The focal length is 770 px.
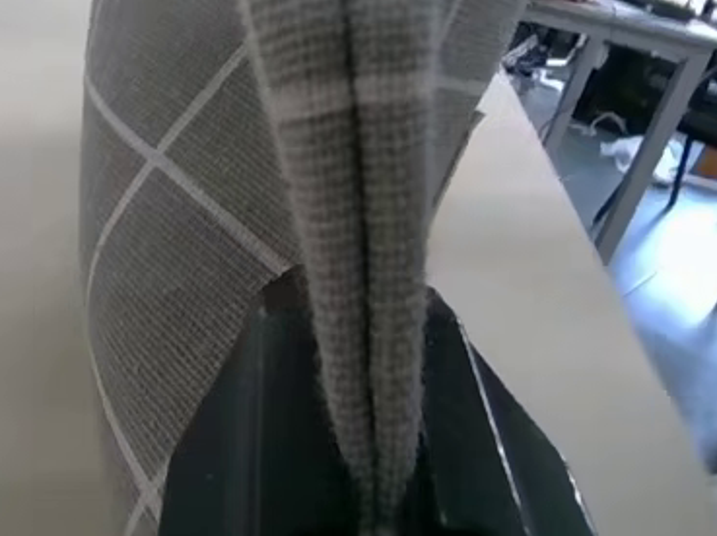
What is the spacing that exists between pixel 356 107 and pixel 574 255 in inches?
11.05

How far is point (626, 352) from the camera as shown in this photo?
0.27 metres

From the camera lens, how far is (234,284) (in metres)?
0.10

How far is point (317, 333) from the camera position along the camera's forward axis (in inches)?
2.52

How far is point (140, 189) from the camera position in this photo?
11.6 centimetres

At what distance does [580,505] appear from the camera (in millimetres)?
63

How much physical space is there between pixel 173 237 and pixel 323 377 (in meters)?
0.05

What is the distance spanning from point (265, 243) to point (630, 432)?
6.63 inches

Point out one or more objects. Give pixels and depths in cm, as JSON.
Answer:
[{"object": "folded plaid fabric", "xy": [300, 67], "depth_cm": 6.1}]

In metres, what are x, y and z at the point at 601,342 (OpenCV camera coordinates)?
(0.082, 0.025, 0.272)

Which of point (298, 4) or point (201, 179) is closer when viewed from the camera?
point (298, 4)

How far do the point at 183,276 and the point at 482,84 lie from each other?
0.173 feet

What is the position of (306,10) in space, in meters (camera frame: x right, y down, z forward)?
(-0.004, -0.021, 0.061)

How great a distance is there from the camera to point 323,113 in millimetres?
62

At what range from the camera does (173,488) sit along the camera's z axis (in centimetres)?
5.9

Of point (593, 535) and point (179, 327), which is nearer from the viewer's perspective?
point (593, 535)

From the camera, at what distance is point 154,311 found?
109 mm
